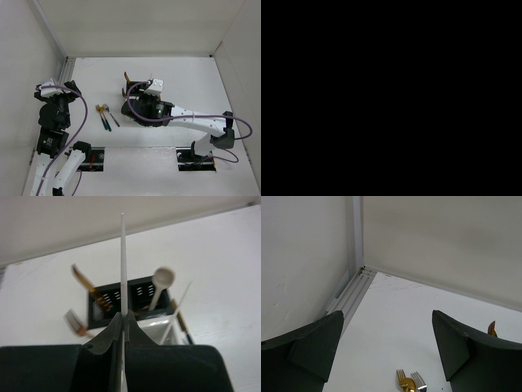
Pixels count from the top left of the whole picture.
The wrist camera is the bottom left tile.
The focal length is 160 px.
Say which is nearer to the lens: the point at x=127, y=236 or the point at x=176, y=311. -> The point at x=176, y=311.
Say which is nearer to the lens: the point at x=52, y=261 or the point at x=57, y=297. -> The point at x=57, y=297.
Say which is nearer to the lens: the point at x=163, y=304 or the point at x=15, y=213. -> The point at x=163, y=304.
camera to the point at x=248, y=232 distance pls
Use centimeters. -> 58.2cm.
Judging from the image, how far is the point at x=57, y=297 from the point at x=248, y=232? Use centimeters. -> 72.1cm.
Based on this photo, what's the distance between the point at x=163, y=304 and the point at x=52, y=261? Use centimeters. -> 51.7cm.
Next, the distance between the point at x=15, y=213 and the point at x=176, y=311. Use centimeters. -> 62.8cm.
